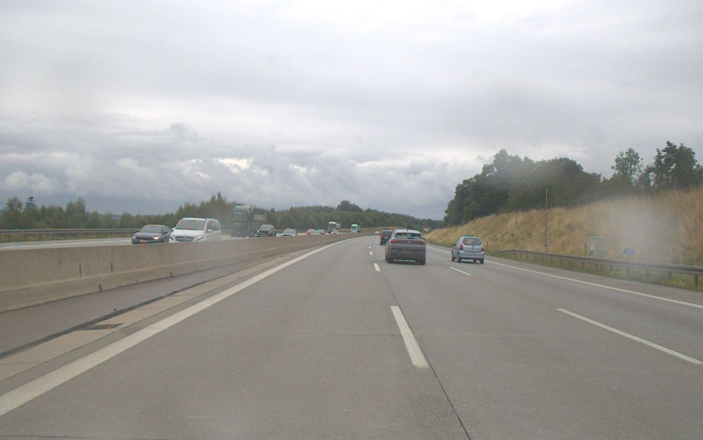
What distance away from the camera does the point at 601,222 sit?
48989 millimetres

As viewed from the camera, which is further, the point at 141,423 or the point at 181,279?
the point at 181,279

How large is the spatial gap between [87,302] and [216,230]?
25.6m

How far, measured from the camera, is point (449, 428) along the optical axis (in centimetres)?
521

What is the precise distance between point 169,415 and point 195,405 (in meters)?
0.36

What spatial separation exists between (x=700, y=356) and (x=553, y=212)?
63.8 metres

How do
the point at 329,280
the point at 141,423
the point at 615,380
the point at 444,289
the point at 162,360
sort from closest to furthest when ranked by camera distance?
the point at 141,423
the point at 615,380
the point at 162,360
the point at 444,289
the point at 329,280

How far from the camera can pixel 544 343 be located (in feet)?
31.0

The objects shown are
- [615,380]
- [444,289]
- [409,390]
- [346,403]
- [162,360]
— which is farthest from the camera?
[444,289]

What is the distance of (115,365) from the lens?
24.0 feet

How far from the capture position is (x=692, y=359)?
8398 millimetres

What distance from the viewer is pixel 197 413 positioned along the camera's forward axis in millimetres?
5536

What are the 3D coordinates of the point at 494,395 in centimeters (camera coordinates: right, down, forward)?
(135, 158, 633)

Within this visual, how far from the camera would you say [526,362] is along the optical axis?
804 cm

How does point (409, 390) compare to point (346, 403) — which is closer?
point (346, 403)

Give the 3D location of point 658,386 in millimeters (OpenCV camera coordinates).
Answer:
(3161, 1630, 6868)

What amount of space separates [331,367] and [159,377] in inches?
72.0

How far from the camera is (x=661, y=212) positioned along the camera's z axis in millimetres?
40379

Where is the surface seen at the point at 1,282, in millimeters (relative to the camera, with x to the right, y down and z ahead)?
(-5756, 976, 11123)

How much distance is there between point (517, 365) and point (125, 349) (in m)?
4.73

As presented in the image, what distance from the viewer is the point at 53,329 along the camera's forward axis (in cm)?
969

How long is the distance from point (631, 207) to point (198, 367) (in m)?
44.2
